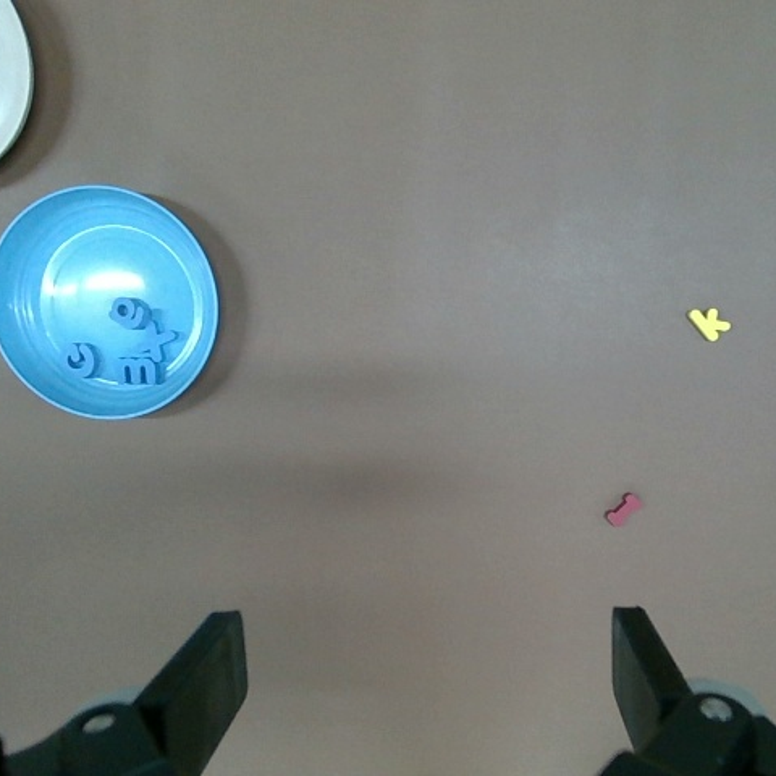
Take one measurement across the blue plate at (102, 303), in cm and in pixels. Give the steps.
Real size ≈ 19.7 cm
Opposite edges: (102, 186), (102, 417)
Apparent size = 417 − 186 = 231 px
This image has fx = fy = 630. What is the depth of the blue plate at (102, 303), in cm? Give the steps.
Distance from the camera = focal length × real size ÷ apparent size = 630 × 19.7 ÷ 231 = 53.7 cm
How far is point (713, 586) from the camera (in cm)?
58.2
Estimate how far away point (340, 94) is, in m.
0.53
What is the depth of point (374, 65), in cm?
53.1
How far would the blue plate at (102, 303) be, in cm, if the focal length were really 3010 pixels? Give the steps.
Distance from the camera = focal length × real size ÷ apparent size = 3010 × 19.7 ÷ 231 = 256.7 cm
